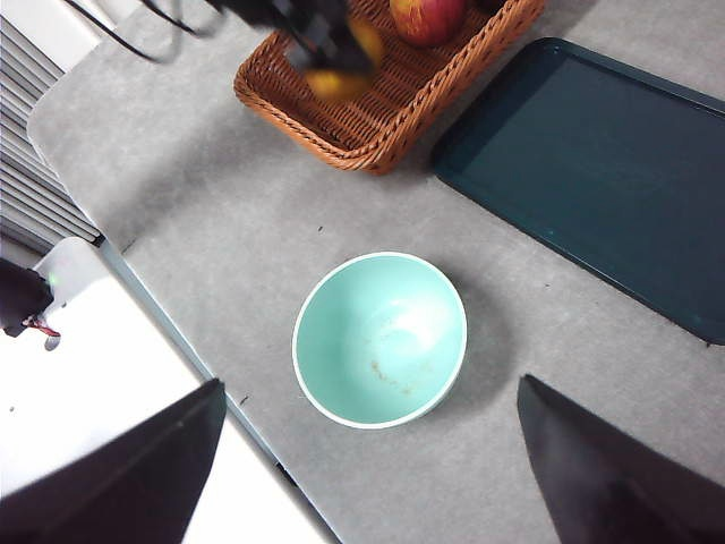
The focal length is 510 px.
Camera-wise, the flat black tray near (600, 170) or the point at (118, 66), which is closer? The flat black tray near (600, 170).
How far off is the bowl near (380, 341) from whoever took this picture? Approx. 391 millimeters.
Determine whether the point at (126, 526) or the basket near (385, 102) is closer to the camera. The point at (126, 526).
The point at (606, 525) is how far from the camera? Approx. 85 millimeters.
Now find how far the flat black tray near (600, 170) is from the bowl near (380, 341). Approx. 213 millimeters.
